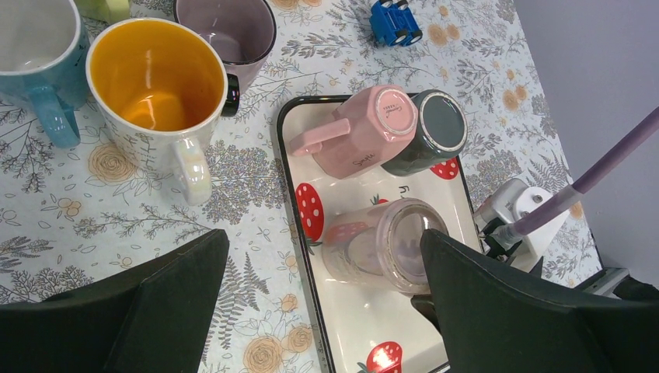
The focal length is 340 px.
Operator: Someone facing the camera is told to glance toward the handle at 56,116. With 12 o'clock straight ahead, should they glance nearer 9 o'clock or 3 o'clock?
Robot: 3 o'clock
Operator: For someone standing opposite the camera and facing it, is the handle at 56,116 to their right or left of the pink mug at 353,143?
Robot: Right
